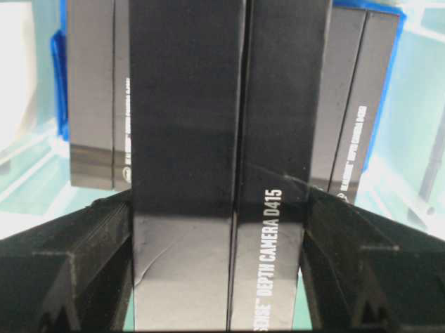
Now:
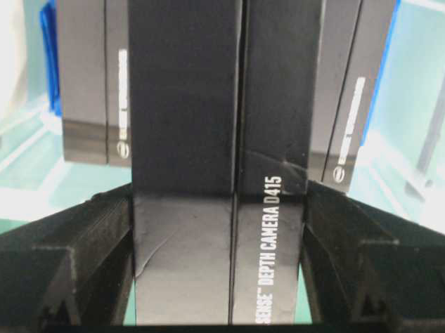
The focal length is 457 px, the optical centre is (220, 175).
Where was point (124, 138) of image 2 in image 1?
[130, 163]
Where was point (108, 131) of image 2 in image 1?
[114, 156]
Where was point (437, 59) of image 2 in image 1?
[438, 88]
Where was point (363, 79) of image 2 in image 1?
[364, 107]
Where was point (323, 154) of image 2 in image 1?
[326, 181]
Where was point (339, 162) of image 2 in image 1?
[342, 188]
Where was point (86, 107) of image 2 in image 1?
[93, 132]
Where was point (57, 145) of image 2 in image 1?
[65, 168]
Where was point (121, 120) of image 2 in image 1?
[127, 145]
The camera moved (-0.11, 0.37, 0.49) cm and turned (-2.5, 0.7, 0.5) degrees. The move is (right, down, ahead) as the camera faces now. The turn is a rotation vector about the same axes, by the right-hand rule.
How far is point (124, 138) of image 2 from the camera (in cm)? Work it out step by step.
Same point in image 1: (130, 163)
Lens distortion: small
With the camera's turn undone = (130, 163) rotated by (2.5, -0.7, -0.5) degrees = (124, 144)
Disparity in y = 144 - 138 = 6 px, too small to triangulate
Estimated depth ≈ 31.5 cm
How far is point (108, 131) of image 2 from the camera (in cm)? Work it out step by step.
Same point in image 1: (114, 156)
Lens distortion: small
With the camera's turn undone = (114, 156) rotated by (2.5, -0.7, -0.5) degrees = (108, 137)
Disparity in y = 137 - 131 = 6 px, too small to triangulate
Estimated depth ≈ 31.3 cm
